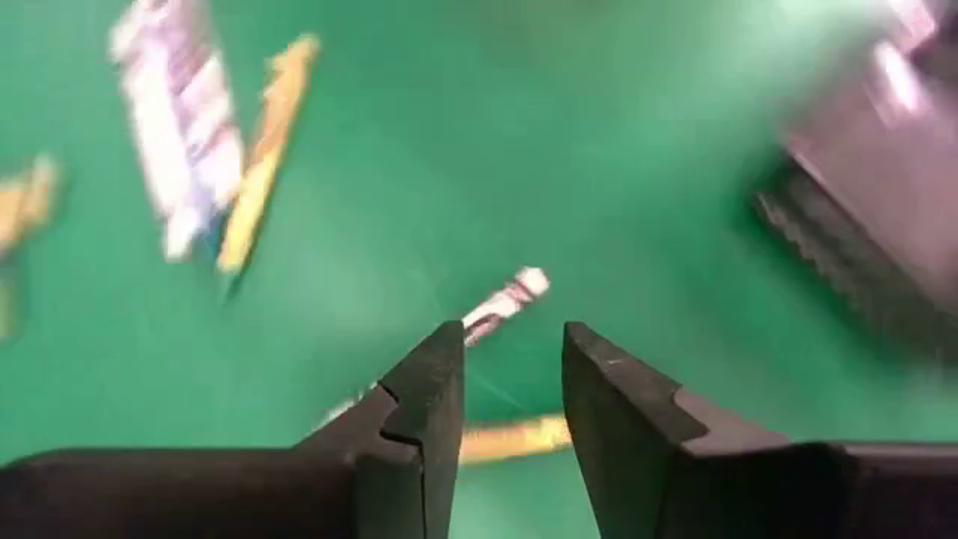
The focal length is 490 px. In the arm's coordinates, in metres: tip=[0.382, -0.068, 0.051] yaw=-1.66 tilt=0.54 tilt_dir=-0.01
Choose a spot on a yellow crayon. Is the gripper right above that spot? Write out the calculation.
Yellow crayon: pixel (509, 439)
Where the gripper would land: (516, 350)
Gap right in the picture ≈ -0.002 m
Gap up in the picture ≈ -0.029 m
Picture right, in the arm's axes = (cos(yaw), sin(yaw)) = (cos(-1.66), sin(-1.66)) = (-0.089, -0.996)
Picture up, in the arm's axes = (-sin(yaw), cos(yaw)) = (0.996, -0.089)
Move = gap right * picture right + gap up * picture up = -0.002 * (-0.089, -0.996) + (-0.029) * (0.996, -0.089) = (-0.029, 0.005) m
Target = tip + move = (0.382, -0.068) + (-0.029, 0.005) = (0.353, -0.063) m
Length of the move = sqrt((-0.029)^2 + 0.005^2) = 0.029 m
Lined up (within 0.02 m)? 0.029 >= 0.02, so no
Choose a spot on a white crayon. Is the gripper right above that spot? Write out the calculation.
White crayon: pixel (503, 300)
Where the gripper would land: (516, 350)
Gap right in the picture ≈ -0.004 m
Gap up in the picture ≈ 0.016 m
Picture right, in the arm's axes = (cos(yaw), sin(yaw)) = (cos(-1.66), sin(-1.66)) = (-0.089, -0.996)
Picture up, in the arm's axes = (-sin(yaw), cos(yaw)) = (0.996, -0.089)
Move = gap right * picture right + gap up * picture up = -0.004 * (-0.089, -0.996) + 0.016 * (0.996, -0.089) = (0.016, 0.003) m
Target = tip + move = (0.382, -0.068) + (0.016, 0.003) = (0.398, -0.065) m
Length of the move = sqrt(0.016^2 + 0.003^2) = 0.016 m
Lined up (within 0.02 m)? 0.016 < 0.02, so yes
